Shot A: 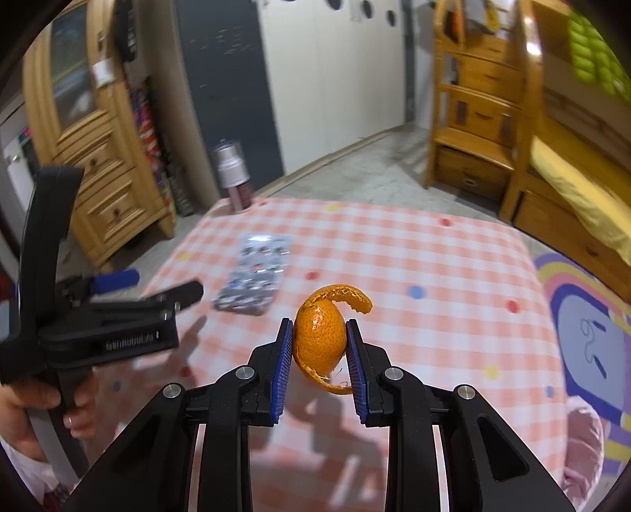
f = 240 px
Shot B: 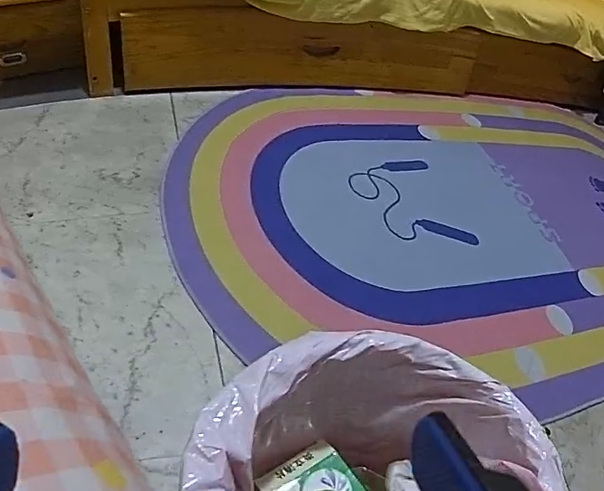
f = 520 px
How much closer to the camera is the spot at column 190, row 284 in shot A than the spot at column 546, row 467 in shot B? 17.0 cm.
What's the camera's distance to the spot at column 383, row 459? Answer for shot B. 46.3 cm.
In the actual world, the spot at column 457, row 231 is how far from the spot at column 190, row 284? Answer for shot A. 27.3 cm.
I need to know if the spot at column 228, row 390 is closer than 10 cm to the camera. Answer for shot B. No.
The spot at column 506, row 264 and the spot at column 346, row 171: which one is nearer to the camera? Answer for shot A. The spot at column 506, row 264.
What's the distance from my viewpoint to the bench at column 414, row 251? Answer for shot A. 23.0 cm.
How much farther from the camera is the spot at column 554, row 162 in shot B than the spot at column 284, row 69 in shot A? 38.8 cm.
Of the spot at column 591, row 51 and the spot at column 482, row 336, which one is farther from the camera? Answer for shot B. The spot at column 591, row 51.
